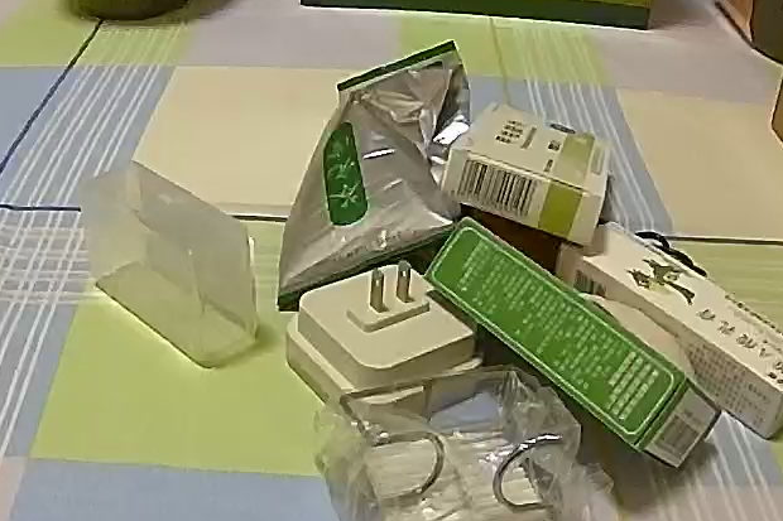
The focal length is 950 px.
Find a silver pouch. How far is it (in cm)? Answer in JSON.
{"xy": [379, 173], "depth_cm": 42.4}
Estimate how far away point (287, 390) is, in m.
0.378
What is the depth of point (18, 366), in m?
0.384
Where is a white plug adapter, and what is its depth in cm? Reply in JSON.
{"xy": [385, 337], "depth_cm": 35.9}
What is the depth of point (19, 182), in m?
0.492
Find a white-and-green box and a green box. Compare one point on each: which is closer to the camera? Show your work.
White-and-green box: pixel (531, 173), depth: about 39.9 cm
Green box: pixel (575, 337), depth: about 32.7 cm
Depths: 32.7 < 39.9
Answer: green box
